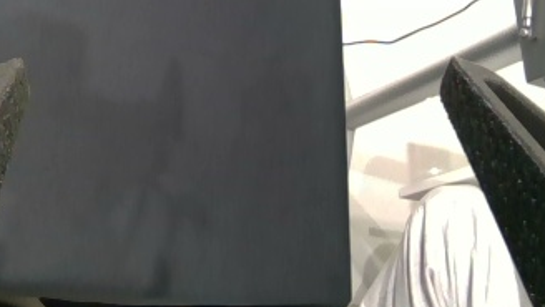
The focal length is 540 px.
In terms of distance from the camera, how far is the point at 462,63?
0.408ft

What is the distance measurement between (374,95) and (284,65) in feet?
2.069

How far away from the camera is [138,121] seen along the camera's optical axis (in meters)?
0.362

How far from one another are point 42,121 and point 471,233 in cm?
70.9

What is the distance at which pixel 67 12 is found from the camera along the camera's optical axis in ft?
1.152

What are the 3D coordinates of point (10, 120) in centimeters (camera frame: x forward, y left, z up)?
(10.6, 5.5, 0.7)

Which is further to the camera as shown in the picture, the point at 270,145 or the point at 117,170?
the point at 270,145

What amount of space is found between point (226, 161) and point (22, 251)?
0.492ft

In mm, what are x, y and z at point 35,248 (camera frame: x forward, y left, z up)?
(315, 143, -58)

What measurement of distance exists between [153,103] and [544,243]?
304 mm

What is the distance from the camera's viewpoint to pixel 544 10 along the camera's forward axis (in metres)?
0.729

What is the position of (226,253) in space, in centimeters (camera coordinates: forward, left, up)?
(37.6, 3.3, -6.7)

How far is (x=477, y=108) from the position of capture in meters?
0.116

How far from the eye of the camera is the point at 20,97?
0.111m

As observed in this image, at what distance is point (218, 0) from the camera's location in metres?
0.414

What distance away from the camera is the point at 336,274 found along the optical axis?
0.413m

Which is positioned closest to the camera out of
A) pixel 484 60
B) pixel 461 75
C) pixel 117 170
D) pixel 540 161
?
pixel 540 161

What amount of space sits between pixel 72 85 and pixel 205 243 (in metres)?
0.139

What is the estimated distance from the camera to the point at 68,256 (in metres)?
0.323

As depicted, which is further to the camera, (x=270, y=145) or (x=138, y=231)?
(x=270, y=145)

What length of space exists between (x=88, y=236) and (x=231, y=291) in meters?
0.104

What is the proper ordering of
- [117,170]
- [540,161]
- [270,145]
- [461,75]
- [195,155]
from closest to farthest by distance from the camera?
1. [540,161]
2. [461,75]
3. [117,170]
4. [195,155]
5. [270,145]

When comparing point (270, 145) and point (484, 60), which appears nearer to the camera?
point (270, 145)
